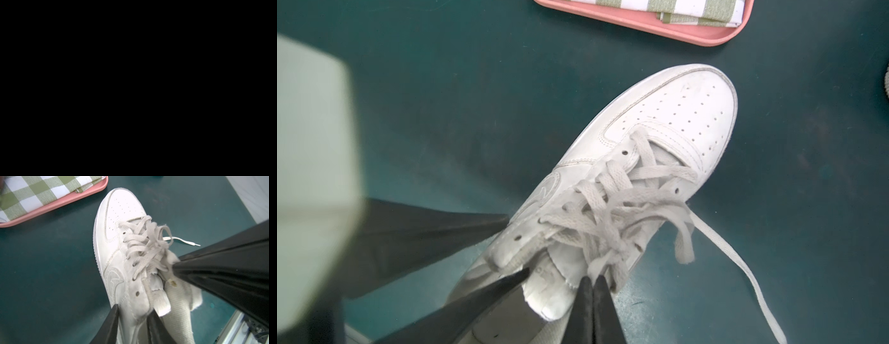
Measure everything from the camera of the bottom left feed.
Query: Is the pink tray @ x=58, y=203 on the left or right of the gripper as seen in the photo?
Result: left
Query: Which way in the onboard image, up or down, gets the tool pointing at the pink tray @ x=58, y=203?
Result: up
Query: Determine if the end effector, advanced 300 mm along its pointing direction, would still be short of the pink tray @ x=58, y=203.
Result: no
